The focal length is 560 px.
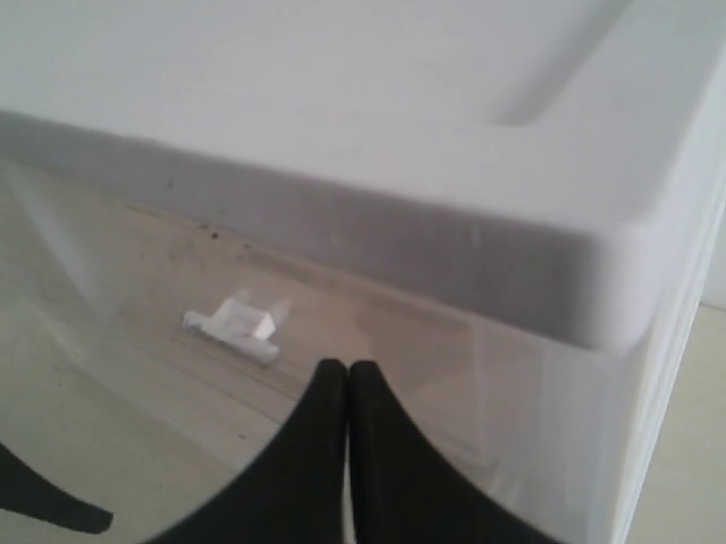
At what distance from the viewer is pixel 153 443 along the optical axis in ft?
0.883

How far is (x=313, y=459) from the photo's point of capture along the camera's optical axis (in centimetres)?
7.8

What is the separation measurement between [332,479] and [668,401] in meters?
0.259

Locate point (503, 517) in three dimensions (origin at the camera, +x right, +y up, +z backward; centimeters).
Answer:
(1.6, -3.1, -6.5)

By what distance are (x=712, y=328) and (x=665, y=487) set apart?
0.107m

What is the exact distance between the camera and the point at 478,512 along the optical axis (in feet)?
0.216

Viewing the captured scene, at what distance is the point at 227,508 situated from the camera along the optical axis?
0.065m

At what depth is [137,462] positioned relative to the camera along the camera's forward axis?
26.2 centimetres

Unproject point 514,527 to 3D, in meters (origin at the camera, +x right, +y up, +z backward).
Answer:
(0.017, -0.031, -0.063)

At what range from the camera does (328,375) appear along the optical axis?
4.16 inches

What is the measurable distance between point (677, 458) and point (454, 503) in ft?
0.774

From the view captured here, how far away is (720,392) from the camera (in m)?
0.276

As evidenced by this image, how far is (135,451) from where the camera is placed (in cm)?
26.7

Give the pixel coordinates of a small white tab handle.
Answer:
(233, 329)
